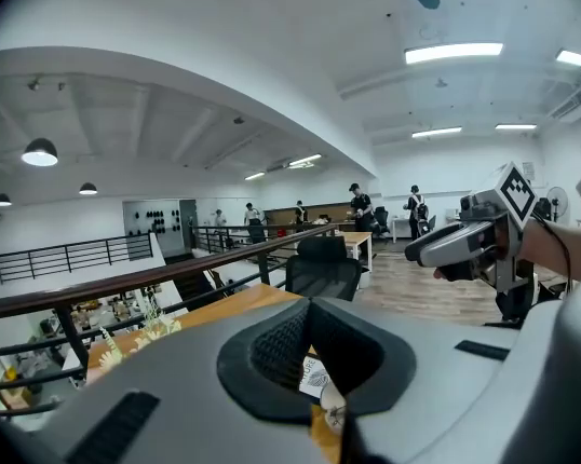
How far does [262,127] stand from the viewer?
3612mm

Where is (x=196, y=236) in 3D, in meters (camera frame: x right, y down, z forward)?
(-3.563, 0.218, 5.770)

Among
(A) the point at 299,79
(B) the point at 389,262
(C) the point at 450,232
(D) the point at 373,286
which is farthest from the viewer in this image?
(B) the point at 389,262

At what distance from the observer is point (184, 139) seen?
368.4 centimetres

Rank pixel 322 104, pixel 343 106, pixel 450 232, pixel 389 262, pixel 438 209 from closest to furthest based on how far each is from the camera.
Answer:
1. pixel 450 232
2. pixel 322 104
3. pixel 343 106
4. pixel 389 262
5. pixel 438 209

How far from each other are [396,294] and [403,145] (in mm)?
4546

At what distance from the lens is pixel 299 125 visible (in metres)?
1.522

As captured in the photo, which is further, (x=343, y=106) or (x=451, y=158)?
(x=451, y=158)

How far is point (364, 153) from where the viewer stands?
3.556 meters

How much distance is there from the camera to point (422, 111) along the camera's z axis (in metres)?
2.586

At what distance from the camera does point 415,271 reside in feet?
8.109

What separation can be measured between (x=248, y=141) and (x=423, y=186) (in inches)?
210.87

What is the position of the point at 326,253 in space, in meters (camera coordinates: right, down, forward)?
(0.235, 0.140, 1.045)

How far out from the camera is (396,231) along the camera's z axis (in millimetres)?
4672

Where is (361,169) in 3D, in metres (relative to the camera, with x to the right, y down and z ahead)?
(1.740, -1.534, 3.621)

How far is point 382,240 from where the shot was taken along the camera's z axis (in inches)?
194.70

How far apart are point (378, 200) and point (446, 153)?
262.5cm

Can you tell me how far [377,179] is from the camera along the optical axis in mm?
4675

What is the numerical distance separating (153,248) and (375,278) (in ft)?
19.289

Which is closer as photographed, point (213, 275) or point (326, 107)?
point (326, 107)

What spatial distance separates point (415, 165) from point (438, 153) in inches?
33.10

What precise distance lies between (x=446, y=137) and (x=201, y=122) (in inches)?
264.26

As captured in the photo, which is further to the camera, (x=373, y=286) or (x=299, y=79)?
(x=373, y=286)
